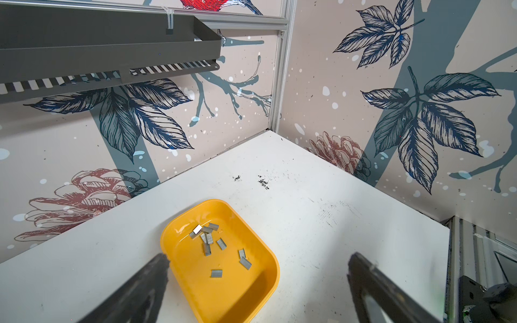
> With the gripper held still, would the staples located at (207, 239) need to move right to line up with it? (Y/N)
Y
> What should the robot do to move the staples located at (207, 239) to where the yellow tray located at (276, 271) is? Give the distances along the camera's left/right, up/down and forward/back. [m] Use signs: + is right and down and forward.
0.157, 0.015, -0.095
